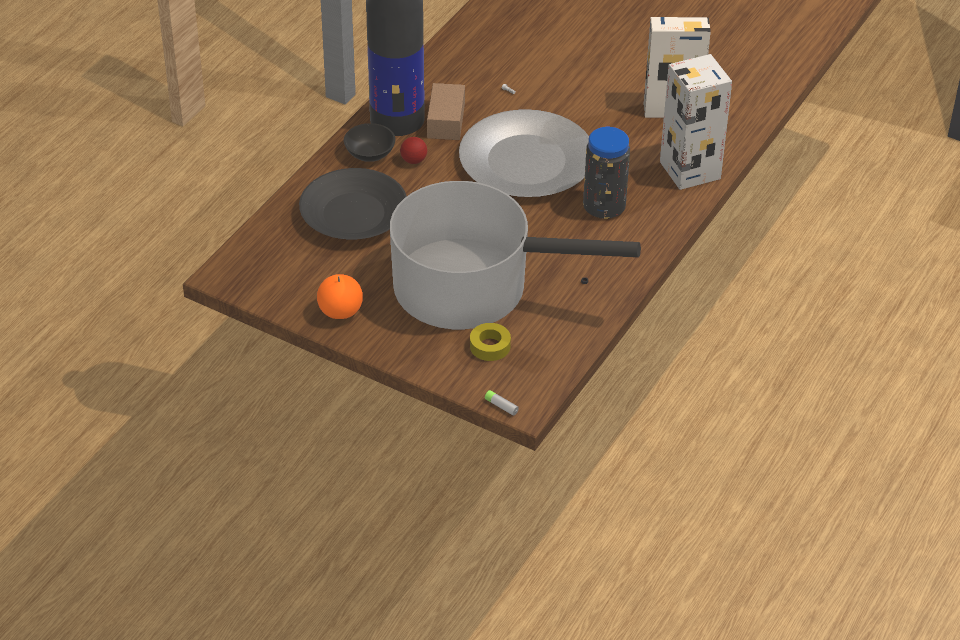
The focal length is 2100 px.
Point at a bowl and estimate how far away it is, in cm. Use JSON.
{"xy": [369, 141], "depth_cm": 333.9}
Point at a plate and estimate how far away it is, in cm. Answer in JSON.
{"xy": [525, 152], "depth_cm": 332.6}
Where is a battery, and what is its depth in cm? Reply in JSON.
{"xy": [501, 402], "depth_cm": 292.4}
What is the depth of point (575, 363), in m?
2.998
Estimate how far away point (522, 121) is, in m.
3.368
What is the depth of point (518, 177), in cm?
328.2
